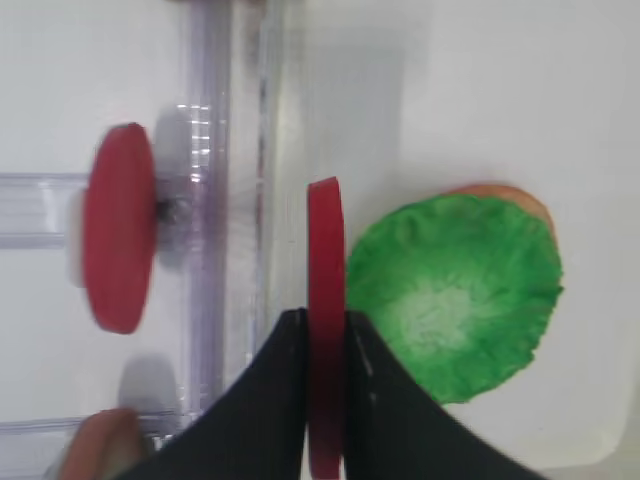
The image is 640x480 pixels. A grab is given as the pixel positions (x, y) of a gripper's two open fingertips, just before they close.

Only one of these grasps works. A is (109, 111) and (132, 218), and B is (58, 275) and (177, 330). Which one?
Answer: B

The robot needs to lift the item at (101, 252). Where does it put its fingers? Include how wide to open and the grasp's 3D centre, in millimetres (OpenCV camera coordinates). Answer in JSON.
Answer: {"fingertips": [[63, 229], [169, 230]], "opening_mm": 38, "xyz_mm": [-77, 5, 186]}

